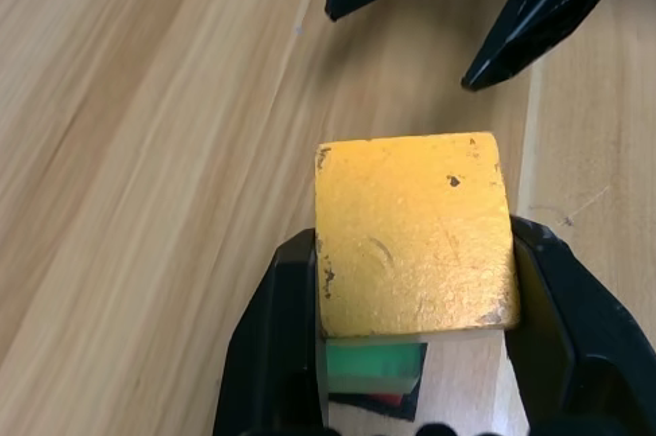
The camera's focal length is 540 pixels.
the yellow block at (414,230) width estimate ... 4.1 centimetres
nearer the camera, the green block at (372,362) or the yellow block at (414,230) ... the yellow block
